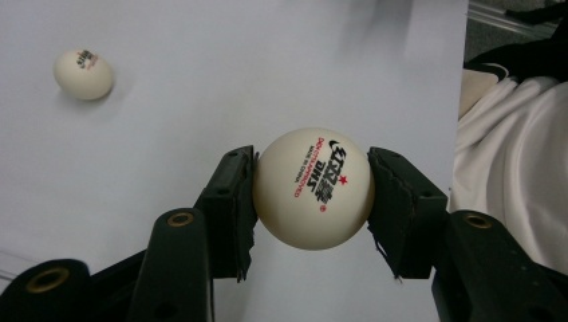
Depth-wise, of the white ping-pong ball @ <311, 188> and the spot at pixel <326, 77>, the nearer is the white ping-pong ball @ <311, 188>.
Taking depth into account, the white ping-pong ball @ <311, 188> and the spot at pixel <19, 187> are 258 mm apart.
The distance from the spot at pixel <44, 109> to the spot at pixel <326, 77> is 247 mm.
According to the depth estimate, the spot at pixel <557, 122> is 277 mm from the camera.
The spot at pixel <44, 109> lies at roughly 245 mm from the camera.
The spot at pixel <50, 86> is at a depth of 253 mm.
